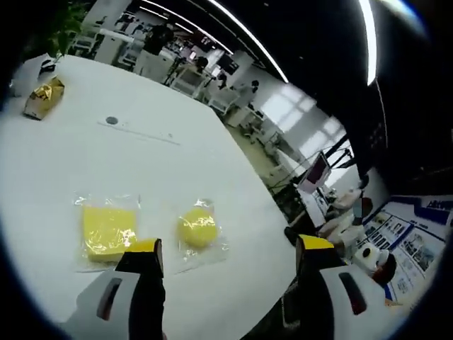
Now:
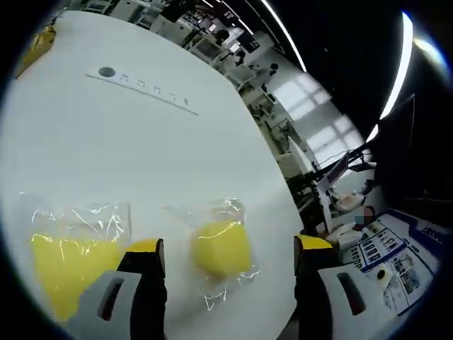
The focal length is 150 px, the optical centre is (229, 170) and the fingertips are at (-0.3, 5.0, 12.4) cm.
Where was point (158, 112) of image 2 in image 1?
[154, 147]
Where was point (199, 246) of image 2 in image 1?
[183, 228]
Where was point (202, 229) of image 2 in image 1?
[184, 216]
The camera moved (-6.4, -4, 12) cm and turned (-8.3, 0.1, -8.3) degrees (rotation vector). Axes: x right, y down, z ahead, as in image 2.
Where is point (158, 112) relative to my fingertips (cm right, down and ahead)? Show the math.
Match in image 1: (154, 147)
Lens distortion: too large to triangulate
Estimated depth ≈ 24.7 cm
Right of the camera ≈ -13.4 cm
Down from the camera ≈ -11.0 cm
Offset = (right, down, depth) - fingertips = (-13.4, -11.0, 24.7) - (-0.3, 5.0, 12.4) = (-13.1, -16.0, 12.3) cm
Between the fingers? no
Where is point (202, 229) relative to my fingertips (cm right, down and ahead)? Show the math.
Match in image 1: (184, 216)
Lens distortion: small
Corrected for the turn = (184, 216) rotated by (8.3, -0.1, 8.3) degrees = (181, 186)
Parallax in y = 186 - 229 = -43 px
Pixels from centre = 186 - 170 = 16 px
Depth = (focal length · move down - pixels from centre · move ahead) / parallax = (150 · (-4) - 16 · 12) / (-43) = (-600 - 192) / (-43) = -792 / (-43) = 18.4 cm
Right of the camera ≈ -3.5 cm
Down from the camera ≈ 7.8 cm
Offset = (right, down, depth) - fingertips = (-3.5, 7.8, 18.4) - (-0.3, 5.0, 12.4) = (-3.2, 2.8, 6.0) cm
Between the fingers? no
